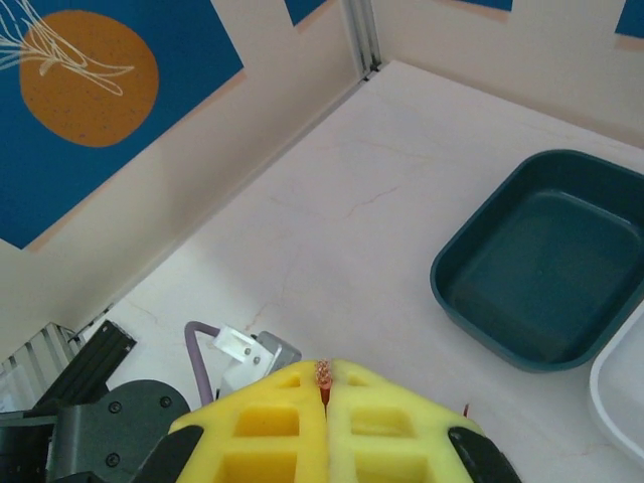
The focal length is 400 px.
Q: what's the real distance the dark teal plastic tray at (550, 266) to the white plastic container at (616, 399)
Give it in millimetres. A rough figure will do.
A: 145 millimetres
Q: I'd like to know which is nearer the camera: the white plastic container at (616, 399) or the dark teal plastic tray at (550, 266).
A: the white plastic container
